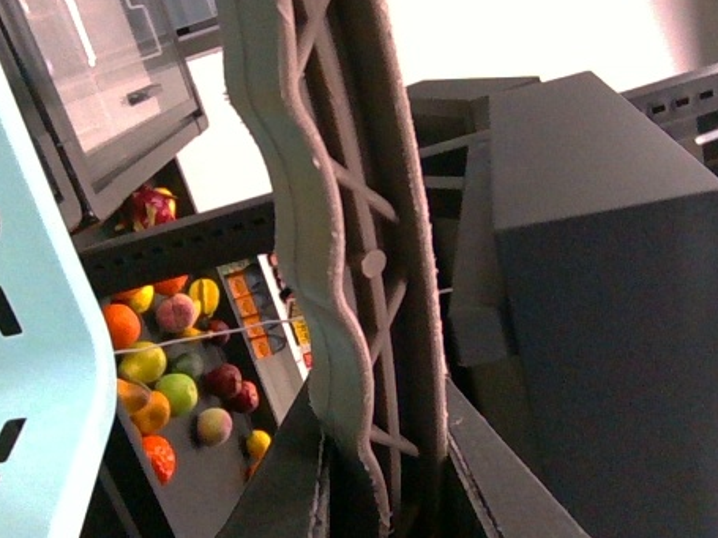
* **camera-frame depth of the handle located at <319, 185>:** 6 centimeters.
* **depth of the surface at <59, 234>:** 24 centimeters.
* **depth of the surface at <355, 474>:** 7 centimeters.
